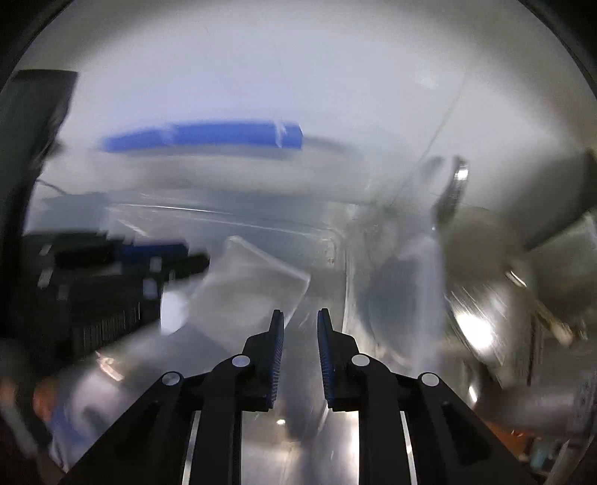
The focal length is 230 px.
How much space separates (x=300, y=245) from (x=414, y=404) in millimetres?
199

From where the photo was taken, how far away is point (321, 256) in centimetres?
24.1

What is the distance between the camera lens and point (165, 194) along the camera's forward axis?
0.877ft

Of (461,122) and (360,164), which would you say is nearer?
(461,122)

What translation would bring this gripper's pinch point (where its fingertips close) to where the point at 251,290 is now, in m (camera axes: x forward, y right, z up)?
(0.097, -0.047, 0.003)

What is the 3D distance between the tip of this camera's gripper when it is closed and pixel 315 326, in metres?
0.092

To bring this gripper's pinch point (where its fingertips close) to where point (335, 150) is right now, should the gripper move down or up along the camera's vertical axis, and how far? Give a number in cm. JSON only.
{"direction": "up", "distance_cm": 13.2}

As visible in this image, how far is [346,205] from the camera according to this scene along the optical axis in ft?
0.860

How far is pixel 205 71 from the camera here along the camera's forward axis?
12.3 cm

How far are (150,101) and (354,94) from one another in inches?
7.03

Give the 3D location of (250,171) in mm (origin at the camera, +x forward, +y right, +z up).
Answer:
(237, -51, 93)

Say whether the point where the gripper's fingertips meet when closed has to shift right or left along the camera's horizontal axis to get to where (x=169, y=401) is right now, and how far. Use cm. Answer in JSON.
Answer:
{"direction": "left", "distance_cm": 4.2}

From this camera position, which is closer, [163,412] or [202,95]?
[163,412]

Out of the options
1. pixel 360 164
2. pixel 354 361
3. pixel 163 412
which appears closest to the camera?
pixel 163 412

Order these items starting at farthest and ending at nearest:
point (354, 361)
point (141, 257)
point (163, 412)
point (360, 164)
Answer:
point (360, 164) → point (141, 257) → point (354, 361) → point (163, 412)

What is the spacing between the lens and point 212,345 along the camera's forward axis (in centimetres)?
20.4

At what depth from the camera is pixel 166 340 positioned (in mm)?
201

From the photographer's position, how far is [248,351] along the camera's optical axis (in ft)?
0.294

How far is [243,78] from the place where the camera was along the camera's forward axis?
130mm

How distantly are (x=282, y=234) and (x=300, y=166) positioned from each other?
2.96 inches

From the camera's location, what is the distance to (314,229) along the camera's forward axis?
0.253m

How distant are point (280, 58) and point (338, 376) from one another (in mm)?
185

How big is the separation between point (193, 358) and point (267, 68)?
0.259 m

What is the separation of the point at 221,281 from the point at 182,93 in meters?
0.186

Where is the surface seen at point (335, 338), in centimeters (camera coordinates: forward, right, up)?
(9.8, 1.7, -3.6)

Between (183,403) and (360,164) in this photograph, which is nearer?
(183,403)

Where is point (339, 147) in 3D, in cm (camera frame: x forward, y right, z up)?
(18.7, 3.8, 9.7)
